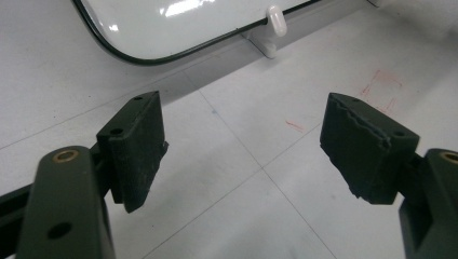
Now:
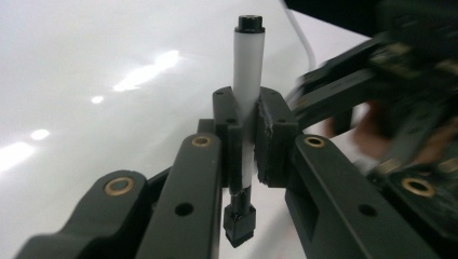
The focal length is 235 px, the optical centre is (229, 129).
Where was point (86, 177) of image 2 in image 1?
out of view
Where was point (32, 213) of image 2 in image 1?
out of view
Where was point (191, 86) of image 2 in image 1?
out of view
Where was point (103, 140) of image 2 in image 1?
out of view
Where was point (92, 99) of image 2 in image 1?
out of view
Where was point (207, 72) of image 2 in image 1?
out of view
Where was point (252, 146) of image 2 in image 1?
moved
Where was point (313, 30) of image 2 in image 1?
out of view
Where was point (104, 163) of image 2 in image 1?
out of view
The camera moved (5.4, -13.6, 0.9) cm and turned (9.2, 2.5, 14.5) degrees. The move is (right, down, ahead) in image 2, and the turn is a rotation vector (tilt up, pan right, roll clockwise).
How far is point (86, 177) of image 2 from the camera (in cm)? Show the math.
Match in image 1: out of view, so can't triangulate
Estimated depth ≈ 23.0 cm
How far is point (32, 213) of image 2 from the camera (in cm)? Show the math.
Match in image 1: out of view, so can't triangulate
Estimated depth ≈ 20.5 cm
